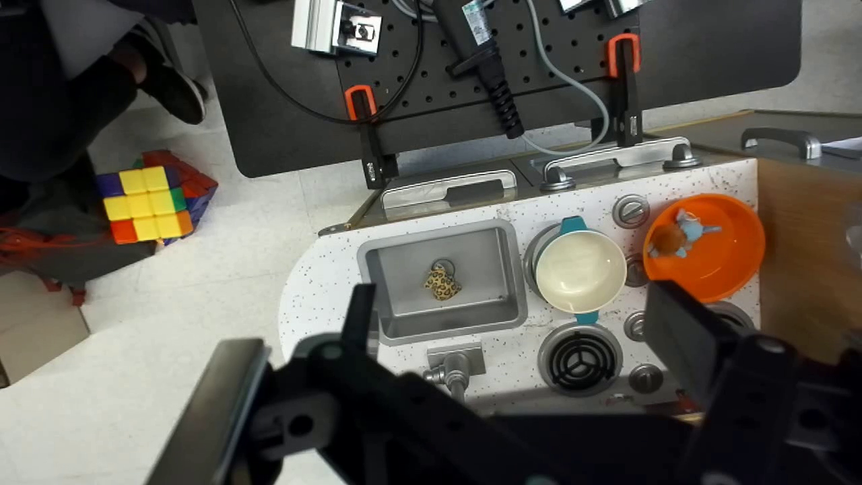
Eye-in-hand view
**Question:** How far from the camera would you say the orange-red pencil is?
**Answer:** This photo doesn't show any orange-red pencil.

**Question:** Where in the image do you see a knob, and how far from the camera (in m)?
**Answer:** column 636, row 270, 0.748 m

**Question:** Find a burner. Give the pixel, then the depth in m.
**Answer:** column 531, row 265, 0.769 m

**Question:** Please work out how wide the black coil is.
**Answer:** Edge to edge, the black coil spans 0.107 m.

